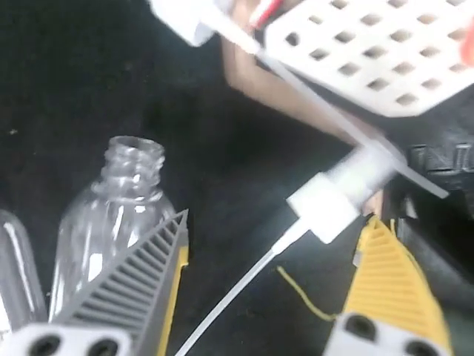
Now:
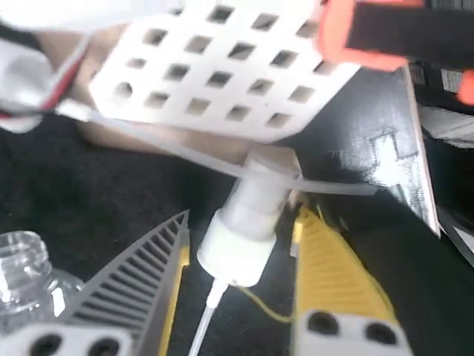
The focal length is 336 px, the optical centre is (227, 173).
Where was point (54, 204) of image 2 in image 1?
[168, 126]
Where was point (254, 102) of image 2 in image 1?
[394, 79]
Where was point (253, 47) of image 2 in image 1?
[411, 35]
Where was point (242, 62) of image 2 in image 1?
[398, 44]
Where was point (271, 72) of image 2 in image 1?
[416, 59]
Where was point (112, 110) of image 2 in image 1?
[279, 52]
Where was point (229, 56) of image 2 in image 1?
[390, 36]
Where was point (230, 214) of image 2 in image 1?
[330, 172]
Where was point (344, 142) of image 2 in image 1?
[434, 140]
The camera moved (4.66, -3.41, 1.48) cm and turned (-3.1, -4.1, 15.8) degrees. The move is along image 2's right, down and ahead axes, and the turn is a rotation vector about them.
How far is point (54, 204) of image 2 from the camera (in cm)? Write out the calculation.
In image 1: (168, 126)
Lens distortion: small
Without the rotation = (168, 126) rotated by (3.1, 4.1, -15.8) degrees = (179, 123)
Disparity in x = 179 − 54 = 125 px
Pixels from centre = 179 − 227 = -48 px
Depth = (focal length × move right − pixels from centre × move ahead) ÷ disparity = (336 × 4.66 − (-48) × 1.48) ÷ 125 = (1565.76 − (-71.04)) ÷ 125 = 1636.8 ÷ 125 = 13.1 cm
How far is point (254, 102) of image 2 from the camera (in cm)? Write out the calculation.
In image 1: (394, 79)
Lens distortion: small
Without the rotation = (394, 79) rotated by (3.1, 4.1, -15.8) degrees = (392, 7)
Disparity in x = 392 − 254 = 138 px
Pixels from centre = 392 − 227 = 165 px
Depth = (focal length × move right − pixels from centre × move ahead) ÷ disparity = (336 × 4.66 − 165 × 1.48) ÷ 138 = (1565.76 − 244.2) ÷ 138 = 1321.56 ÷ 138 = 9.6 cm
